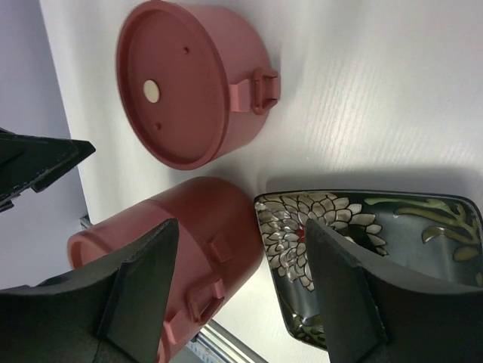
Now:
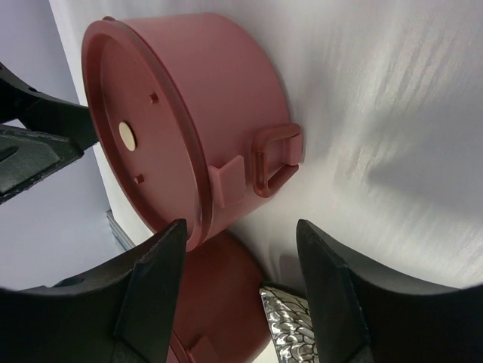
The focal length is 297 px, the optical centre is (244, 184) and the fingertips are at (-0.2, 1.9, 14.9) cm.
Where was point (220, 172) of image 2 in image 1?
[237, 85]
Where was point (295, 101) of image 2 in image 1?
[272, 57]
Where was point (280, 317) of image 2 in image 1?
[270, 228]
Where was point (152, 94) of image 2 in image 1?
[184, 47]
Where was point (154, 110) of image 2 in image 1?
[184, 60]
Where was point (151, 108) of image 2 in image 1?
[181, 60]
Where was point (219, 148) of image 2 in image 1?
[235, 74]
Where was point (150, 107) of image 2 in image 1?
[180, 59]
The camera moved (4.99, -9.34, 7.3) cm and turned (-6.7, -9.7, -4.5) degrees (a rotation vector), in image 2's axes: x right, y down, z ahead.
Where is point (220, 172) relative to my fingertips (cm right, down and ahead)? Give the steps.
Match in image 1: (237, 85)
Lens distortion: small
Without the rotation = (237, 85) rotated by (6.7, 9.7, 4.5) degrees = (298, 45)
Shift in y = 45 - 172 = -127 px
Pixels from centre = 45 - 184 = -139 px
Depth = (focal length × move down - pixels from centre × move ahead) / shift = (297 × (-9.34) - (-139) × 7.3) / (-127) = (-2773.98 - (-1014.7)) / (-127) = -1759.28 / (-127) = 13.9 cm
Right of the camera = (x - centre x) × depth / focal length = (220 - 244) × 13.9 / 297 = -1.1 cm
Down from the camera = (y - centre y) × depth / focal length = (172 - 184) × 13.9 / 297 = -0.6 cm
Offset = (right, down, depth) - fingertips = (-1.1, -0.6, 13.9) - (-0.2, 1.9, 14.9) = (-0.9, -2.5, -1.0) cm
Between the fingers? no
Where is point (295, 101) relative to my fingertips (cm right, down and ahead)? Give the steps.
Match in image 1: (272, 57)
Lens distortion: small
Without the rotation = (272, 57) rotated by (6.7, 9.7, 4.5) degrees = (340, 13)
Shift in y = 13 - 101 = -88 px
Pixels from centre = 13 - 184 = -171 px
Depth = (focal length × move down - pixels from centre × move ahead) / shift = (297 × (-9.34) - (-171) × 7.3) / (-88) = (-2773.98 - (-1248.3)) / (-88) = -1525.68 / (-88) = 17.3 cm
Right of the camera = (x - centre x) × depth / focal length = (295 - 244) × 17.3 / 297 = 3.0 cm
Down from the camera = (y - centre y) × depth / focal length = (101 - 184) × 17.3 / 297 = -4.8 cm
Offset = (right, down, depth) - fingertips = (3.0, -4.8, 17.3) - (-0.2, 1.9, 14.9) = (3.2, -6.7, 2.4) cm
Between the fingers? no
